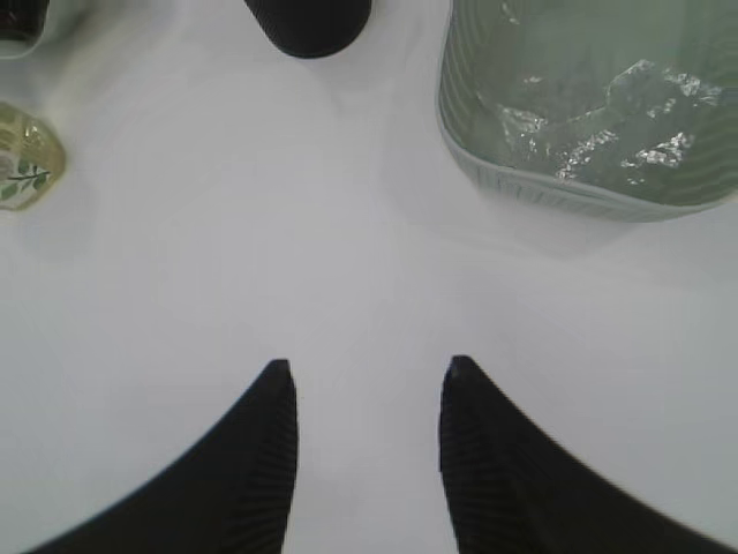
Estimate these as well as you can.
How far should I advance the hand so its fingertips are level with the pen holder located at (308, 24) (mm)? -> 266 mm
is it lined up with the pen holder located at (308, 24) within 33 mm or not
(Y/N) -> N
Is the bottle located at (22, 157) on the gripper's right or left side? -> left
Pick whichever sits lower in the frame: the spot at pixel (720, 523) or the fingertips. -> the spot at pixel (720, 523)
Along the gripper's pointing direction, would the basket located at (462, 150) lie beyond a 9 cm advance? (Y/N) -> Y
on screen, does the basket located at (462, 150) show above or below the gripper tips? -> above
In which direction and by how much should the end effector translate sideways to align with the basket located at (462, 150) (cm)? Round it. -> right: 5 cm
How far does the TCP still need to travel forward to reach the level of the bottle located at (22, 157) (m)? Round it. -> 0.26 m
